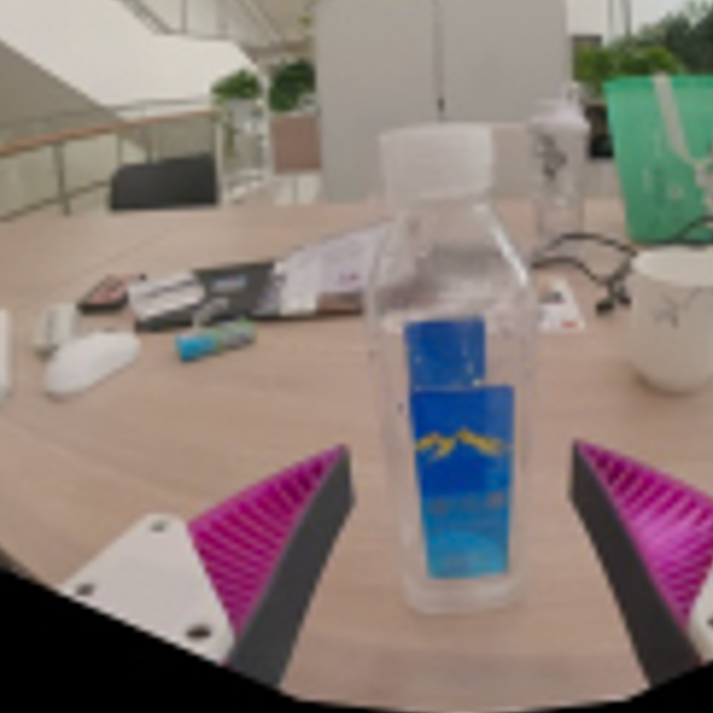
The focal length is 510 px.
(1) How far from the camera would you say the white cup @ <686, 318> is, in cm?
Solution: 29.7 cm
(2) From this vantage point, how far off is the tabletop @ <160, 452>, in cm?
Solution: 35.6 cm
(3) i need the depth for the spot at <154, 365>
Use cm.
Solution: 48.4 cm
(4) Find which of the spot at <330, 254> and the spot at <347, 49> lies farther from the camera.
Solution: the spot at <347, 49>
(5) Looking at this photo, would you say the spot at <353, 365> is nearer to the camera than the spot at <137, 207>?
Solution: yes
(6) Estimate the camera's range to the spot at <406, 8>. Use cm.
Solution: 247.9 cm
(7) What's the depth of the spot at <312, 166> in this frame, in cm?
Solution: 316.2 cm
